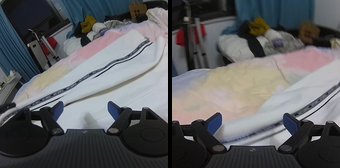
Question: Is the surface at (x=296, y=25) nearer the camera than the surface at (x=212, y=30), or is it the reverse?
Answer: The surface at (x=212, y=30).

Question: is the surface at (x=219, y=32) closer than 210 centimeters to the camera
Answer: Yes.

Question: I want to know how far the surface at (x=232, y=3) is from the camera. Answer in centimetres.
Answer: 108.5 centimeters.

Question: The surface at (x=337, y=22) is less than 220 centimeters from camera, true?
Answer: Yes.

